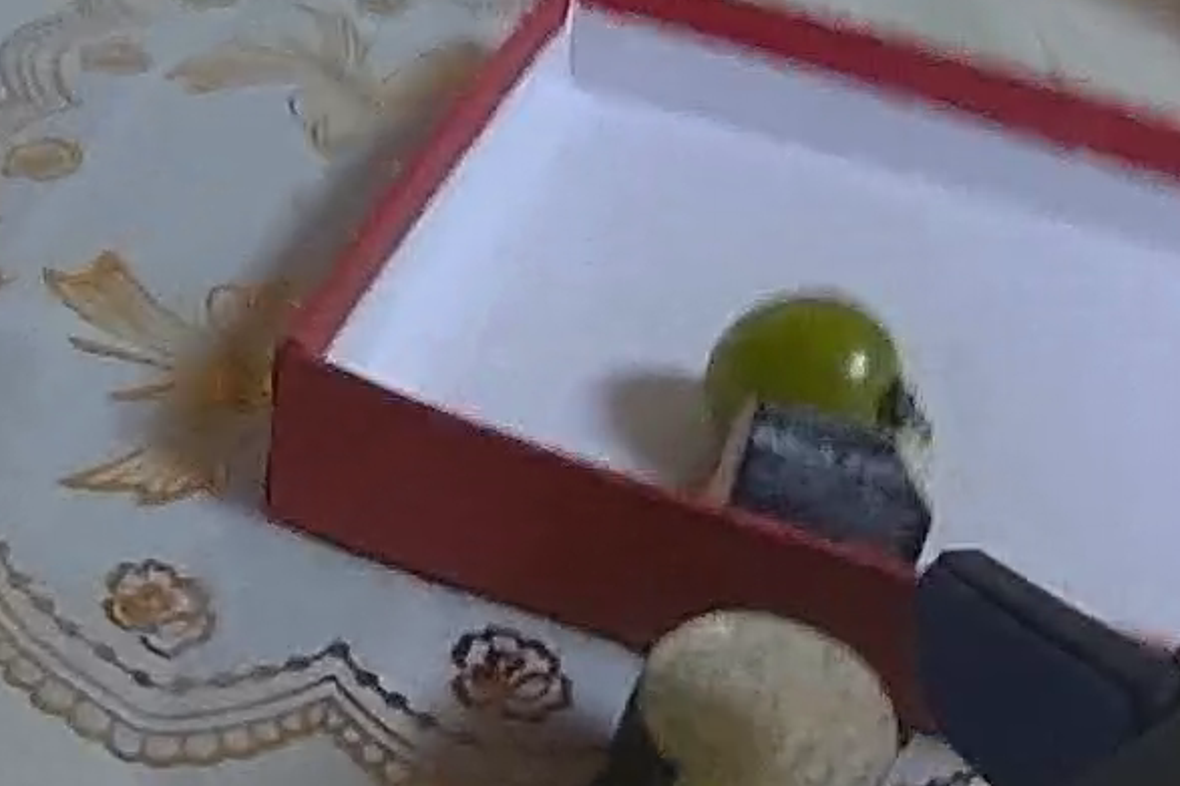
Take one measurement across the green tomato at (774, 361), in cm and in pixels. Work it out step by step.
Real size ≈ 3.2 cm
Opposite edges: (708, 361), (899, 361)
Size in pixels = 899 − 708 = 191 px
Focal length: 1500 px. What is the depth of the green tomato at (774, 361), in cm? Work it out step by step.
Distance = focal length × real size ÷ size in pixels = 1500 × 3.2 ÷ 191 = 25.1 cm
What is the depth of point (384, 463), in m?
0.216
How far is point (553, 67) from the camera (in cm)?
35.9
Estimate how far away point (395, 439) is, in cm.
21.3
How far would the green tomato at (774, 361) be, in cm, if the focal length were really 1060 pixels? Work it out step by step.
Distance = focal length × real size ÷ size in pixels = 1060 × 3.2 ÷ 191 = 17.8 cm
